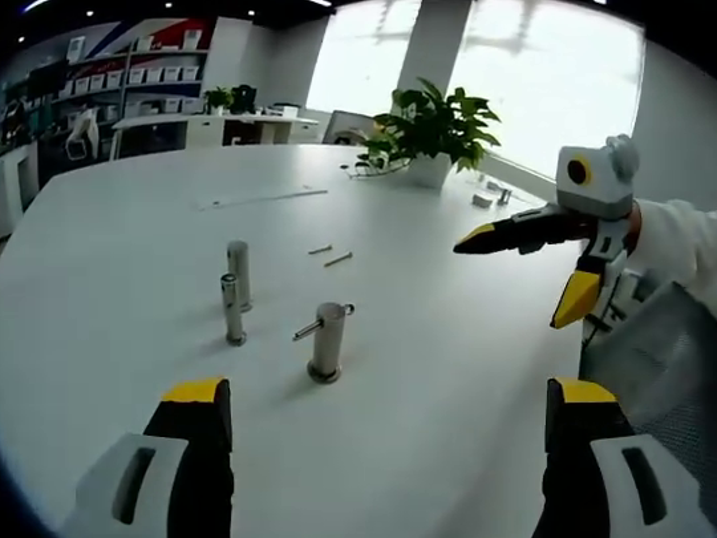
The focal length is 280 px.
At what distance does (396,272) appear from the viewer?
36.9cm

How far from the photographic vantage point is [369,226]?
487mm

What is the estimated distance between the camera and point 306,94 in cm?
383.1

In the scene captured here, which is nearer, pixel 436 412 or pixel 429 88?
pixel 436 412

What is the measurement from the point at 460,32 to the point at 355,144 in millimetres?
1772

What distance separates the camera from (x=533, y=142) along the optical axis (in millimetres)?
1905

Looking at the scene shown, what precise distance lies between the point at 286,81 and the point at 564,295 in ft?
17.577

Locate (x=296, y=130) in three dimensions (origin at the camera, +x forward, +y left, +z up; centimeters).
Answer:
(298.7, 75.7, 161.4)

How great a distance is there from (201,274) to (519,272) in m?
0.503

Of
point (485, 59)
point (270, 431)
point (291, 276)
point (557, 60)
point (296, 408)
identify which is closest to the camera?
point (270, 431)

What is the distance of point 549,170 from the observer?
1887 millimetres

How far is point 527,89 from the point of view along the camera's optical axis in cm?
176.0

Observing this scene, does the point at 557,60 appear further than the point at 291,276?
Yes

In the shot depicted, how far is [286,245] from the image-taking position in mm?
375

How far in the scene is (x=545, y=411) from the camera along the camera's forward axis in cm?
19.9

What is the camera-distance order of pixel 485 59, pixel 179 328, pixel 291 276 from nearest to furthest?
pixel 179 328 < pixel 291 276 < pixel 485 59

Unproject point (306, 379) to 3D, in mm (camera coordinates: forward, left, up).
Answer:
(205, 42, -85)

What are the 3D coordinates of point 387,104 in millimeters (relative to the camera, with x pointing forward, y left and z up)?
(2907, -302, 1941)

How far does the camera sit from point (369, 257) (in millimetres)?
394

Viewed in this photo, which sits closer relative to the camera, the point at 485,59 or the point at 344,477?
the point at 344,477

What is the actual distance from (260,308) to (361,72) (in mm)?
3792

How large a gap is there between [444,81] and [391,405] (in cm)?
295.2

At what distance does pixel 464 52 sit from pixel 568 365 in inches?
116.37
